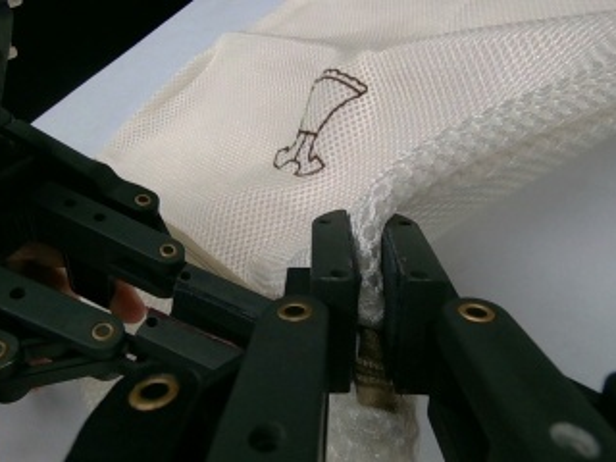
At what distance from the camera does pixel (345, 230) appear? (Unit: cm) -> ~10.0 cm
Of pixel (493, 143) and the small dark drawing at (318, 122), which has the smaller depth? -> pixel (493, 143)
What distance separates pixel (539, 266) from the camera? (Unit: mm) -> ~175 mm
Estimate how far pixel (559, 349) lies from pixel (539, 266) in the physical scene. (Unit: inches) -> ~1.5 in
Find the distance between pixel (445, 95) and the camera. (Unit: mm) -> ~227 mm
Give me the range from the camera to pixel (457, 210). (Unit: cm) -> ~15.5 cm
